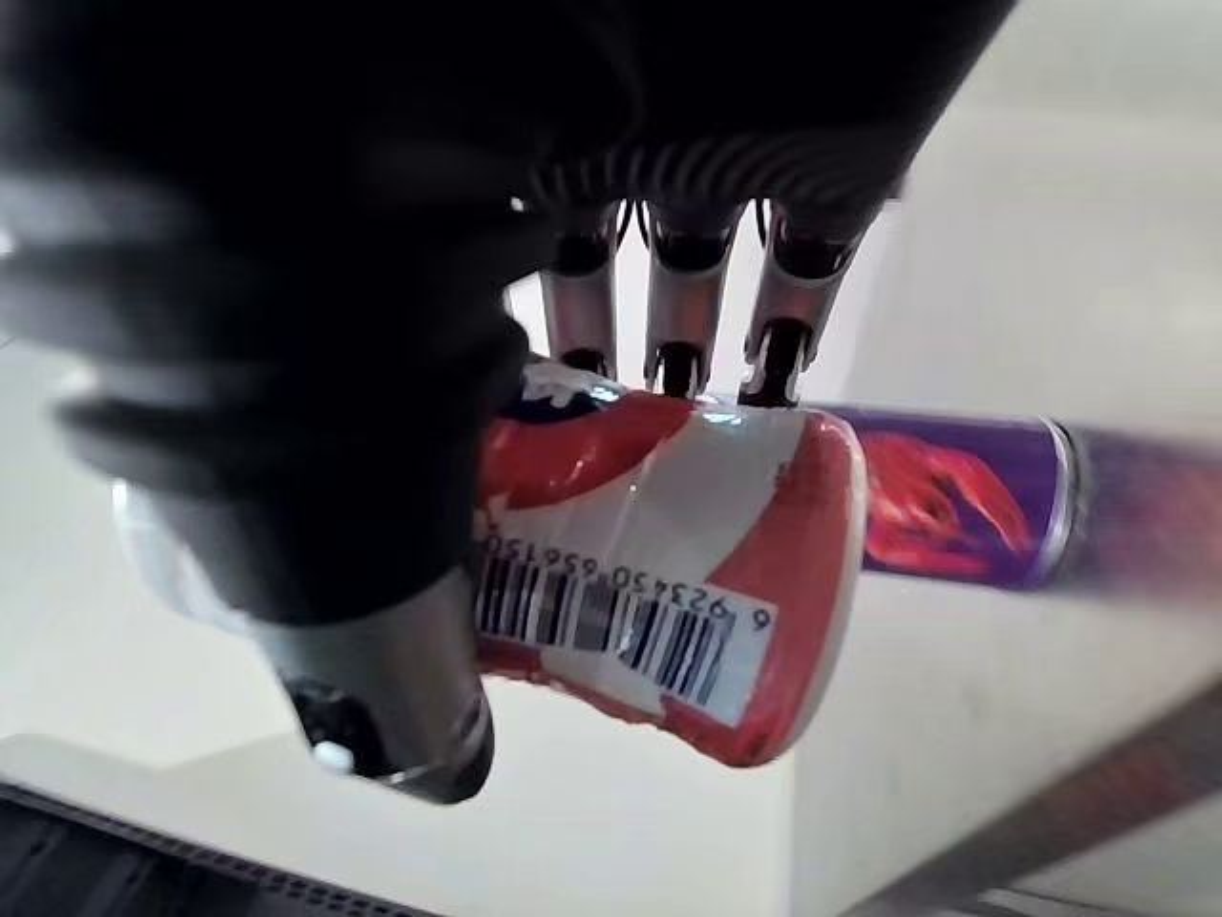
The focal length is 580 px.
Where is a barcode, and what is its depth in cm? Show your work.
Location: (527, 602)
Edge pixels: (483, 570), (757, 667)
Size in pixels = sqrt((757 - 483)**2 + (667 - 570)**2) = 291 px
Real size ~ 4.5 cm
Distance = focal length * real size / size in pixels = 580 * 4.5 / 291 = 9.0 cm
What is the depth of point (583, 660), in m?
0.092
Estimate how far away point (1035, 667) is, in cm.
17.0
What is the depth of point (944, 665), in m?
0.232
